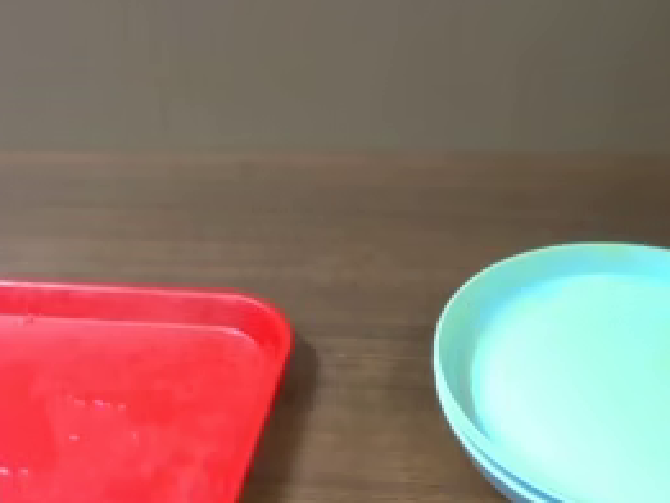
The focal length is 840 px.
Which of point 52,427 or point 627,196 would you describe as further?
point 627,196

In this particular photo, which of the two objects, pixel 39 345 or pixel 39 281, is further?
pixel 39 281

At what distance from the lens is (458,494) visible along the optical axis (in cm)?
33.9

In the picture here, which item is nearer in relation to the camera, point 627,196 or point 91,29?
point 627,196

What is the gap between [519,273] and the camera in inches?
16.48

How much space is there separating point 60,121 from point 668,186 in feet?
1.501

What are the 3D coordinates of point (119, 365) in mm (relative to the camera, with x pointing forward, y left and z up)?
(419, 104, -54)

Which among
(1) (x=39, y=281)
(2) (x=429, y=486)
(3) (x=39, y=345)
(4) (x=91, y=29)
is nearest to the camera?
(2) (x=429, y=486)

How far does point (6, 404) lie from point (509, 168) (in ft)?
1.197

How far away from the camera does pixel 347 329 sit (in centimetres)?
43.7

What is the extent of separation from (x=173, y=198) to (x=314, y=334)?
0.627ft

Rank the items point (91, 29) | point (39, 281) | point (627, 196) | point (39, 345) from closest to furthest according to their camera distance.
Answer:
point (39, 345) → point (39, 281) → point (627, 196) → point (91, 29)

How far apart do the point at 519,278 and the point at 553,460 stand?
0.343ft

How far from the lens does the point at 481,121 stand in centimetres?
61.2

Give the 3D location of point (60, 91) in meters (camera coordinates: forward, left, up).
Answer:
(0.642, 0.209, 0.124)

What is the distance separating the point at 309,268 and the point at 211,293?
71 millimetres

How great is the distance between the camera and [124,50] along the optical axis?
61.8 centimetres

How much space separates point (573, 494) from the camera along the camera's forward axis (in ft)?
1.076

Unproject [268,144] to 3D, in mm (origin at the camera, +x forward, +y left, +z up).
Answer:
(645, 50, 83)

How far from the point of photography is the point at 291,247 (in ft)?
1.688

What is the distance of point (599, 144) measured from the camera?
61.0 centimetres

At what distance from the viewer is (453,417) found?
344mm

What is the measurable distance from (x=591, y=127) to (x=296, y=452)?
0.362 meters
